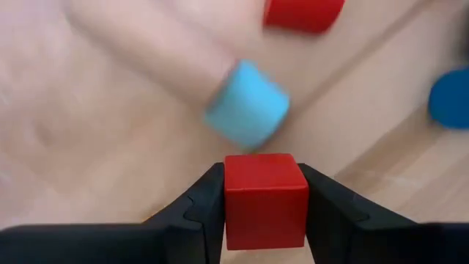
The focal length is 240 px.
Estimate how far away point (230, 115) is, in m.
0.106
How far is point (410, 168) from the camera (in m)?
0.140
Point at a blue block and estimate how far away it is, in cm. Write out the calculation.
Pixel: (451, 99)
Edges: (448, 72), (448, 127)
Size in pixels = 127 - 72 = 55 px
Physical size ≈ 2.9 cm
Depth = focal length × physical size / size in pixels = 240 × 2.9 / 55 = 12.7 cm
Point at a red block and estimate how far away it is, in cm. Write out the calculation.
Pixel: (304, 13)
Edges: (264, 17), (337, 17)
Size in pixels = 337 - 264 = 73 px
Physical size ≈ 3.1 cm
Depth = focal length × physical size / size in pixels = 240 × 3.1 / 73 = 10.2 cm
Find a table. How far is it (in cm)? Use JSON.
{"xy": [87, 110], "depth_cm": 11.6}
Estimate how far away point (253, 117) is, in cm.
10.6
